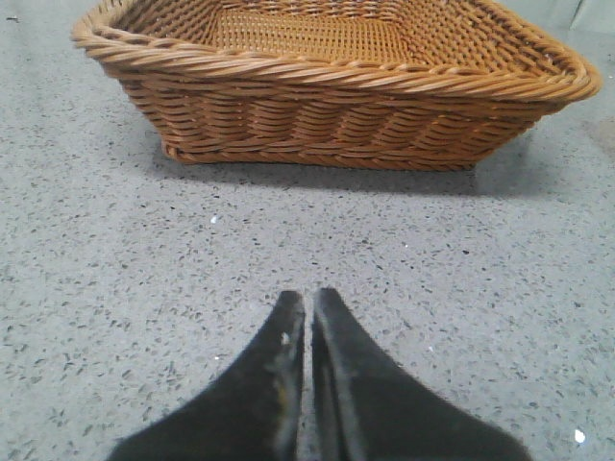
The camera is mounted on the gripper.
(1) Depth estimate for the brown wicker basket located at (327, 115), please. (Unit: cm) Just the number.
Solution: 22.3
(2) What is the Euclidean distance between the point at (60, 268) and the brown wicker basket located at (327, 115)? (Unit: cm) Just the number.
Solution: 13.0
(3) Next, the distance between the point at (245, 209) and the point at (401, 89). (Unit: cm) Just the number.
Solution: 8.9
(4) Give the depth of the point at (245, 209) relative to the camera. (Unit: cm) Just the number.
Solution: 22.4
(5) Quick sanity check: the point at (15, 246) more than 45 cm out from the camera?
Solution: no
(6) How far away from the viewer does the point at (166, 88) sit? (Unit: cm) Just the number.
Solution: 20.4
